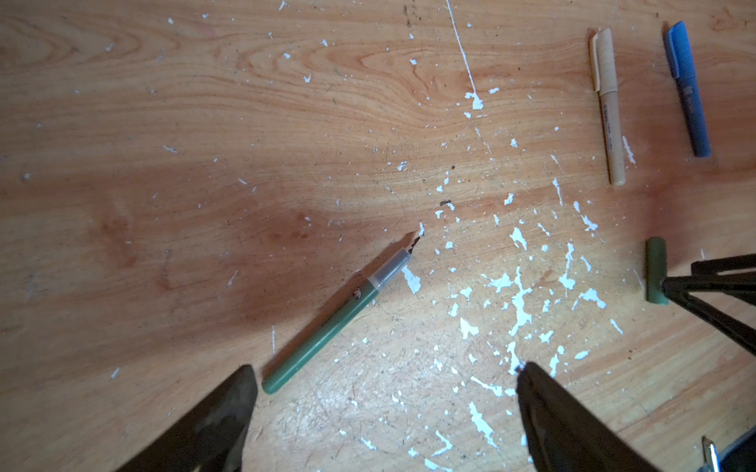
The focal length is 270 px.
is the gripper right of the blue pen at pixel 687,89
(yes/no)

no

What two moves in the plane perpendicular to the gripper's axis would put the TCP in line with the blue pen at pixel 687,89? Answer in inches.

right: 13.0, up: 3.3

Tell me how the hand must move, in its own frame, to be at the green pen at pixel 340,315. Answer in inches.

left: 1.0, down: 1.1, forward: 2.3

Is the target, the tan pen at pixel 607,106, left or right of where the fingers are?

right

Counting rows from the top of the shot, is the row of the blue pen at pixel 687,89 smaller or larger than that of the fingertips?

smaller

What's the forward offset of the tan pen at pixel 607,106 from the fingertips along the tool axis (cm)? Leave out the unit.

20.3

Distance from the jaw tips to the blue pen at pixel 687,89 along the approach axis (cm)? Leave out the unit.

25.0

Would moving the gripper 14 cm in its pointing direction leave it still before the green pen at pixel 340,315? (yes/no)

no

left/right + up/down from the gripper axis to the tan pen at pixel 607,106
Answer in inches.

right: 8.3, up: 2.8

